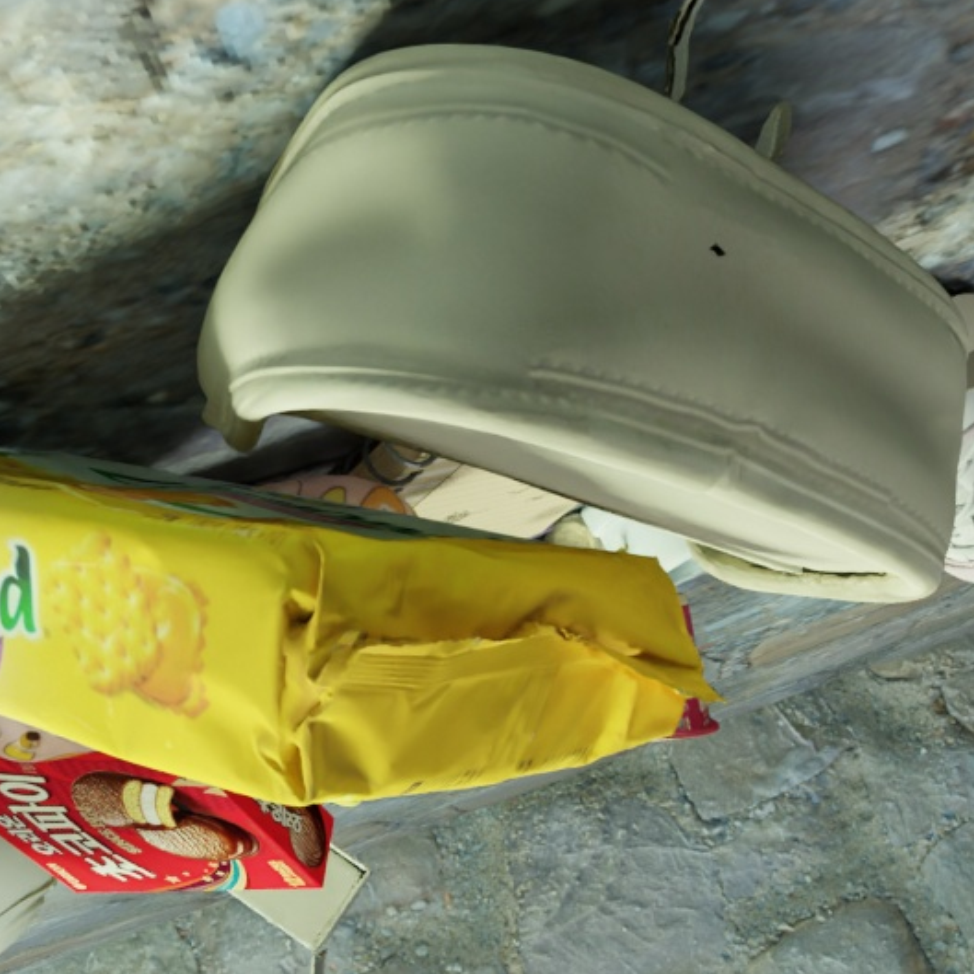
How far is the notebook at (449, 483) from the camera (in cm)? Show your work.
Opposite edges: (353, 463), (555, 525)
Actual size ~ 8.8 cm
Size in pixels = sqrt((555 - 353)**2 + (525 - 463)**2) = 211 px
Focal length ~ 1690 px
Depth = focal length * actual size / size in pixels = 1690 * 8.8 / 211 = 70.5 cm
